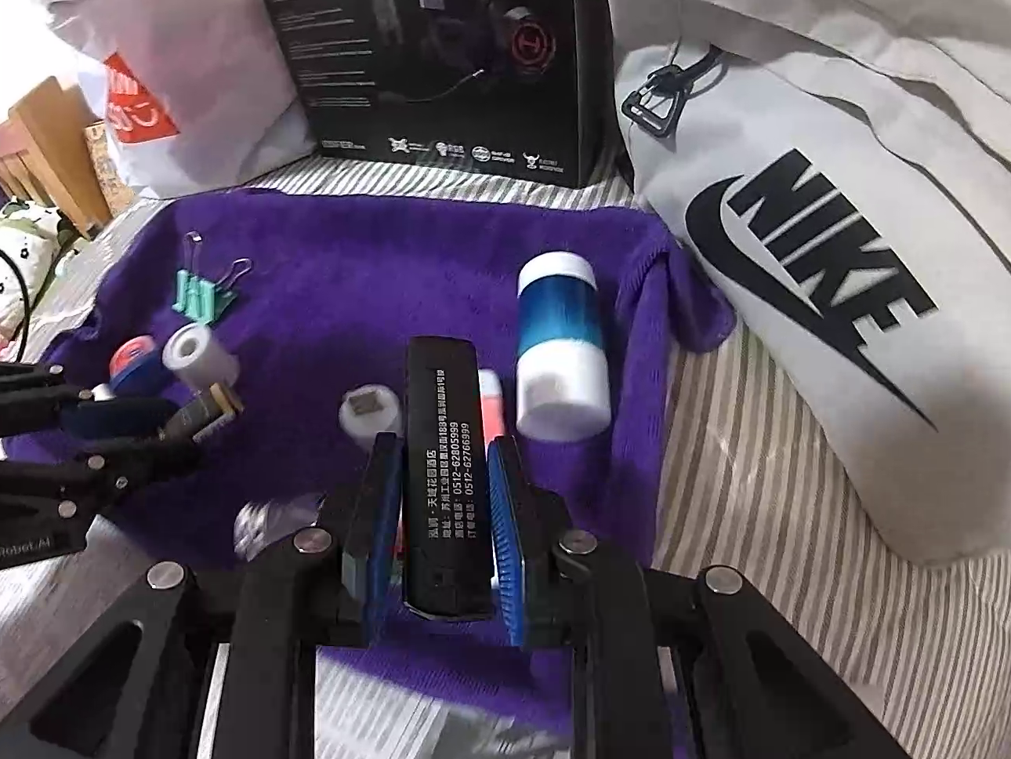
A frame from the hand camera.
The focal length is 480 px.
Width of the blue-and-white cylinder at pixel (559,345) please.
3 cm.
